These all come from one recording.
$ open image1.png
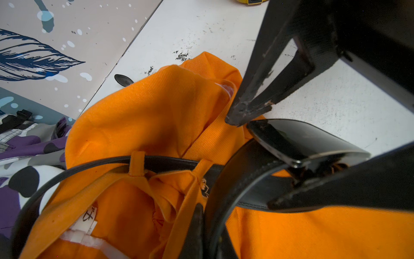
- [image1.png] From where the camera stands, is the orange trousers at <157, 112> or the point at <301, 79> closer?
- The point at <301, 79>
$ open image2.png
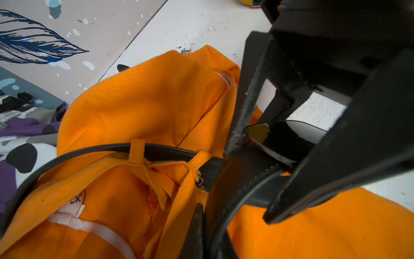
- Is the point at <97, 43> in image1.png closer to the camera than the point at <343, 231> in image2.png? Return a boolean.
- False
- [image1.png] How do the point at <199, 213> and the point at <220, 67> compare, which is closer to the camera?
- The point at <199, 213>
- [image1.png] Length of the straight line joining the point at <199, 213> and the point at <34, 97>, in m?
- 0.485m
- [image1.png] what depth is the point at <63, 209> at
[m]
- 0.113m
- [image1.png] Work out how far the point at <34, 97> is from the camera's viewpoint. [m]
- 0.339m
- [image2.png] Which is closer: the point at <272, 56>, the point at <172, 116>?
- The point at <272, 56>
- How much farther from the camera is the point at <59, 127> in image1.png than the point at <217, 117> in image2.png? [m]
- 0.170m
